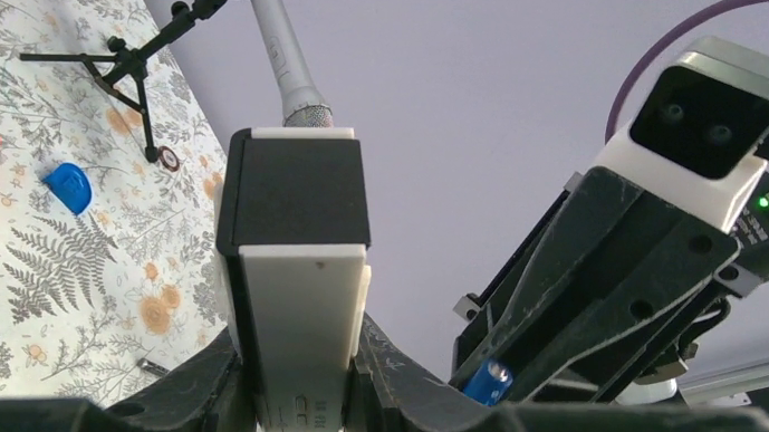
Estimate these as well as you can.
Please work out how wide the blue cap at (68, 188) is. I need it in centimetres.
about 4.7 cm
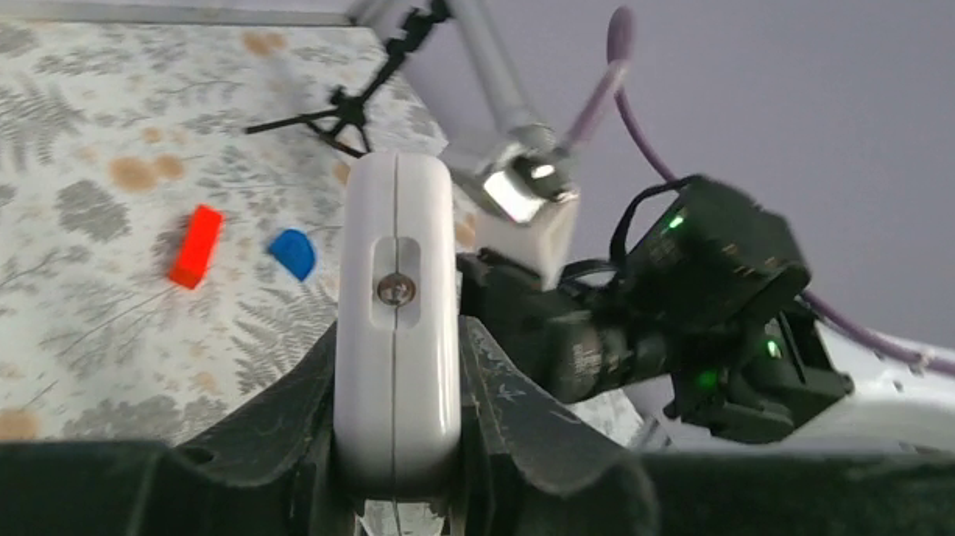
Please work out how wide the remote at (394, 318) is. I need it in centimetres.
about 1.7 cm
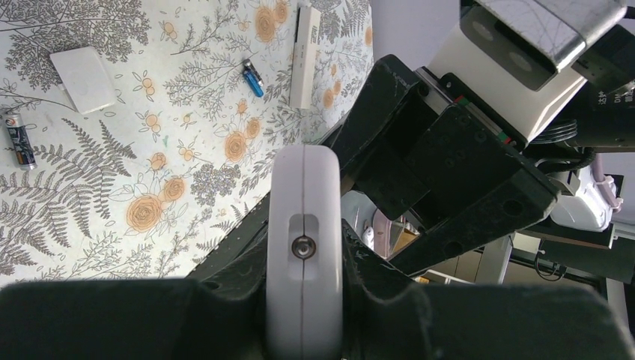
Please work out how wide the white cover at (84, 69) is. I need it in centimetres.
about 3.6 cm
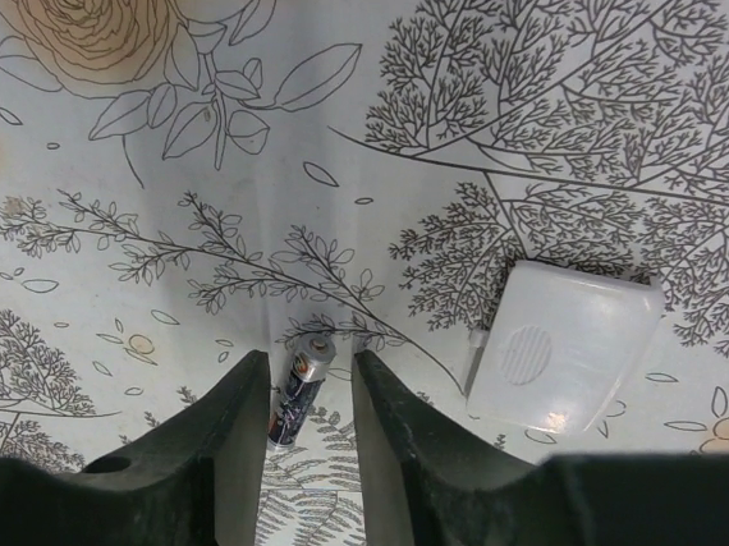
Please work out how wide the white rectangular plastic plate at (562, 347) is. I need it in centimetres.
about 3.5 cm
